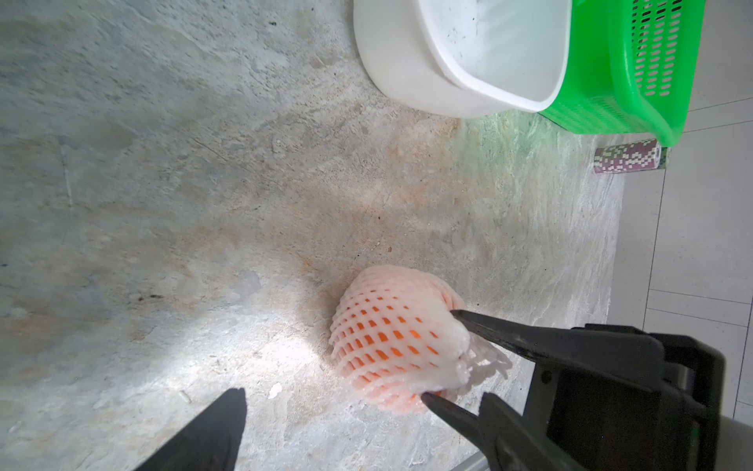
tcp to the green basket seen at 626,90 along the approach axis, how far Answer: Approximately 5.9 in.
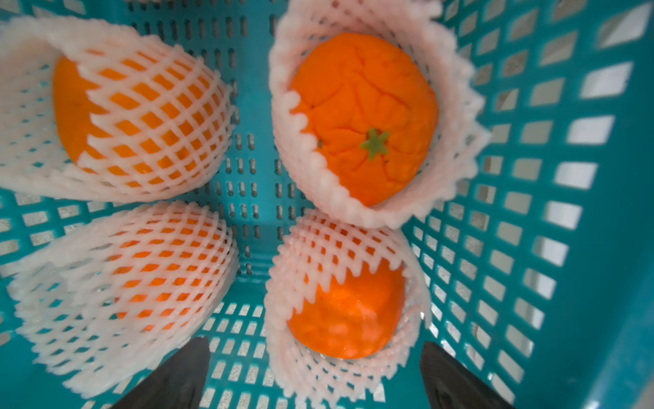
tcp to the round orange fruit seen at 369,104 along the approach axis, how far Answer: Approximately 1.0 in.
